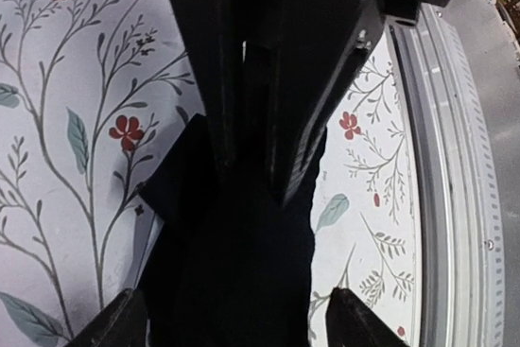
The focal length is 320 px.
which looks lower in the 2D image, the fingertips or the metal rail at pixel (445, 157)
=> the fingertips
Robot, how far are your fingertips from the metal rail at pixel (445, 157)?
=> 22.9 cm
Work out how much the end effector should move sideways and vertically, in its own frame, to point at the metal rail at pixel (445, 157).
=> 17.7 cm right / 2.5 cm down
